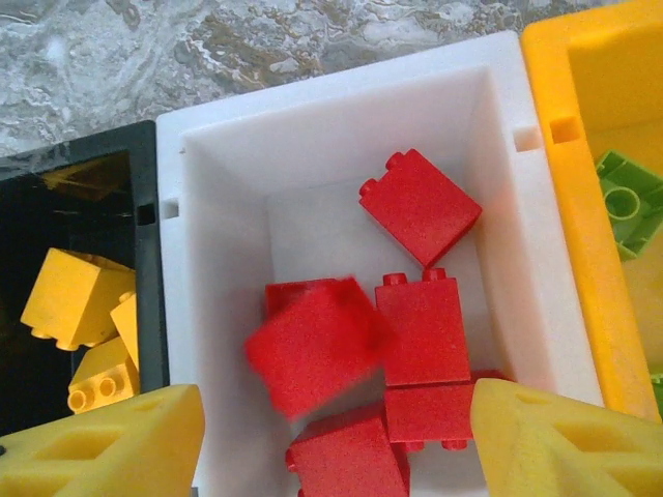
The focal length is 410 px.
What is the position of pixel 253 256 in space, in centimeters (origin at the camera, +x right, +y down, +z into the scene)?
(-3.5, 0.3, 17.9)

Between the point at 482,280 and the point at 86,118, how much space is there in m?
0.246

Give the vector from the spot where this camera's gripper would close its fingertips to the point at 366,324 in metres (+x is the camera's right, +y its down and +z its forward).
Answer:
(0.010, -0.009, 0.047)

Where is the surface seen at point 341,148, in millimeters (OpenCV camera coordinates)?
(3, -40, 160)

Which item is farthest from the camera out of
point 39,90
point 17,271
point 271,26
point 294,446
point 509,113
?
point 39,90

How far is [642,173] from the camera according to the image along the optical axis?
15.3 centimetres

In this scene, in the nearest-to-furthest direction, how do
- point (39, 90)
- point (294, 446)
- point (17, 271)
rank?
point (294, 446) → point (17, 271) → point (39, 90)

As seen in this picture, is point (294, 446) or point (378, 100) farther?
point (294, 446)

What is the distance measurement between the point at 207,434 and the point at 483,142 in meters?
0.130

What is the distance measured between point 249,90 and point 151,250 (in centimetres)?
12.8

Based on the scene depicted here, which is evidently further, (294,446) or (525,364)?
(294,446)

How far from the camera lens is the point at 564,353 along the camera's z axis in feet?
0.340

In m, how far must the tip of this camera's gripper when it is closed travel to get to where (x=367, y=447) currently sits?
0.072

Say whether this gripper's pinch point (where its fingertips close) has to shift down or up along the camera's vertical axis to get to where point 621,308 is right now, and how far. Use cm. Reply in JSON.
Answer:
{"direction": "up", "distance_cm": 2.0}

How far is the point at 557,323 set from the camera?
4.13 inches

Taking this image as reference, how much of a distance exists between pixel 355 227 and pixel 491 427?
12.6 cm

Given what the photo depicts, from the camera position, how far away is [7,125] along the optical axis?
258 millimetres

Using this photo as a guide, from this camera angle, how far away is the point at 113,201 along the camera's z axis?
0.188 metres

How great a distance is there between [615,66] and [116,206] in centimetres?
20.9

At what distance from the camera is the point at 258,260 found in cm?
18.6

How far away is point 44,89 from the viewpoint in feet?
0.839

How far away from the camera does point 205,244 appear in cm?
14.0

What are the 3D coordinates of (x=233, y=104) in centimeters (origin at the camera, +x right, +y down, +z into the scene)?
(-3.3, -4.8, 13.4)

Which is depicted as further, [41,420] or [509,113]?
[41,420]

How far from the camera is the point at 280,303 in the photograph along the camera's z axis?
175 millimetres

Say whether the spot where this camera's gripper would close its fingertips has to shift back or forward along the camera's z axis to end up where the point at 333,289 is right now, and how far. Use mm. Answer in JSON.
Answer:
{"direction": "forward", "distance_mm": 45}

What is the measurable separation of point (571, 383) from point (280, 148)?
121mm
